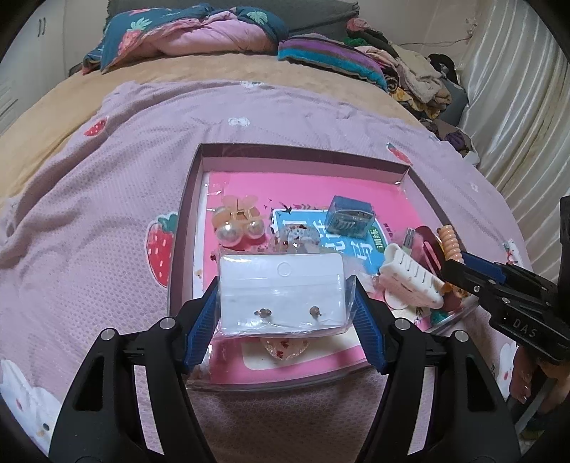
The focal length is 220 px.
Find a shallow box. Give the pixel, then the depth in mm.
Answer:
(198, 199), 211 mm

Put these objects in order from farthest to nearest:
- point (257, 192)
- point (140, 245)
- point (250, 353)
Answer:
point (257, 192), point (140, 245), point (250, 353)

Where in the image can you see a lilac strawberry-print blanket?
(106, 185)

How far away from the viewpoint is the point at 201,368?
11.9cm

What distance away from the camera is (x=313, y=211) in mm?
234

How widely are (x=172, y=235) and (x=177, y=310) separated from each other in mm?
79

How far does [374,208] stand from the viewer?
0.262 m

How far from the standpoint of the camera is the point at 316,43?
78.7 cm

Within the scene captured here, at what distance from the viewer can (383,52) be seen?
3.562 feet

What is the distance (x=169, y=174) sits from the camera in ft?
0.706

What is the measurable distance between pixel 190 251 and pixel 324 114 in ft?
1.272

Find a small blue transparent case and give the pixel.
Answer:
(350,216)

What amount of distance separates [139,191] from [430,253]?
322 millimetres

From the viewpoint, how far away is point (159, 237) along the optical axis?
17.1 cm

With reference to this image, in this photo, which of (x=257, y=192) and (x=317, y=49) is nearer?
(x=257, y=192)

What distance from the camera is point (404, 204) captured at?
0.940 feet

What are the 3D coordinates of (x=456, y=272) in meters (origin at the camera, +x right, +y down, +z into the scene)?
(0.136, 0.036, 0.133)

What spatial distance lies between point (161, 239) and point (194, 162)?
0.081 meters

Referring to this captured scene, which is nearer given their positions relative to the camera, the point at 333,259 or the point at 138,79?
the point at 333,259

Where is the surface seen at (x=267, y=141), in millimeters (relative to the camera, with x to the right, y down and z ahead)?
(-24, -119, 291)

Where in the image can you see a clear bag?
(281, 291)
